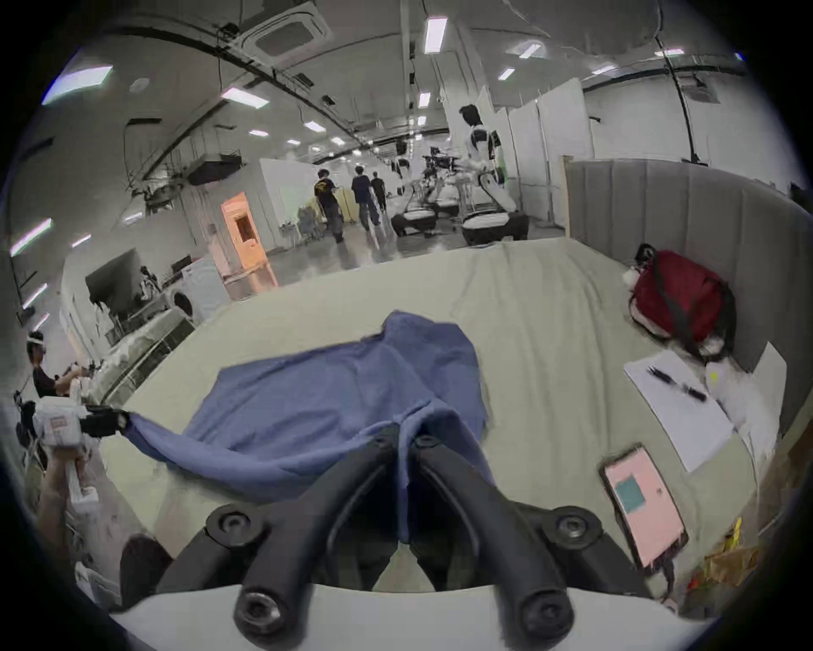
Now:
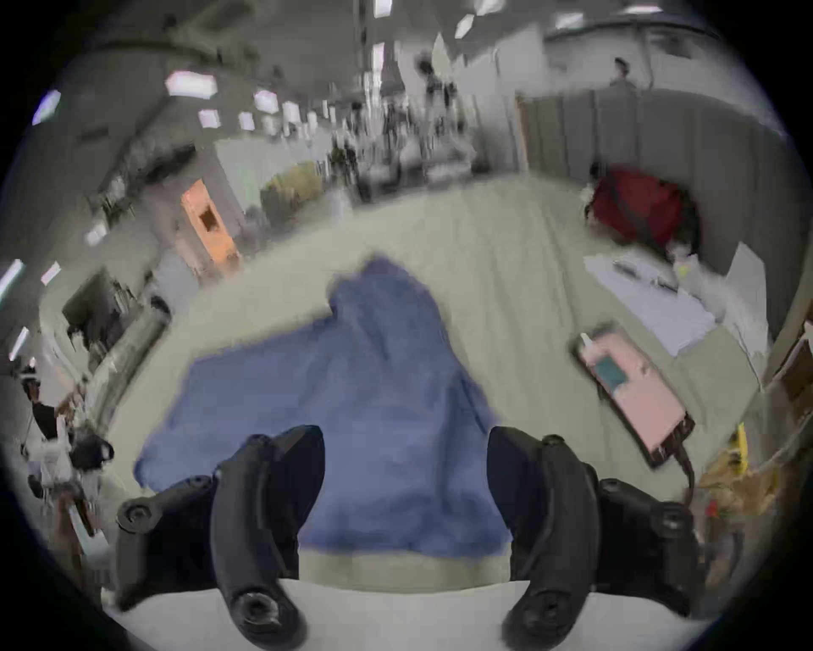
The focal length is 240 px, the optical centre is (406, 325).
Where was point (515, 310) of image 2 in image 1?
[553, 419]
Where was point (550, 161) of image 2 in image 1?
[593, 229]
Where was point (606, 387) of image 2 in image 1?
[622, 508]
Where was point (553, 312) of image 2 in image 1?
[589, 424]
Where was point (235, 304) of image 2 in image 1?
[259, 336]
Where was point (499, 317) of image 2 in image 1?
[536, 425]
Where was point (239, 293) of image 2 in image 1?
[265, 323]
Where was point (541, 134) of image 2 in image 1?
[588, 202]
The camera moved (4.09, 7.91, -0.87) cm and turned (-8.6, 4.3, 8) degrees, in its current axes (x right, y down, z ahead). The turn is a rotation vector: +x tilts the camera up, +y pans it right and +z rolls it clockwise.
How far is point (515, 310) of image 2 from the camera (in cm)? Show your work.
Same point in image 1: (553, 419)
Lens distortion: too large to triangulate
Depth by eye ~ 31.4 cm
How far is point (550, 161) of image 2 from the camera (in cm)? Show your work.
Same point in image 1: (593, 229)
Lens distortion: too large to triangulate
Depth by eye ~ 65.8 cm
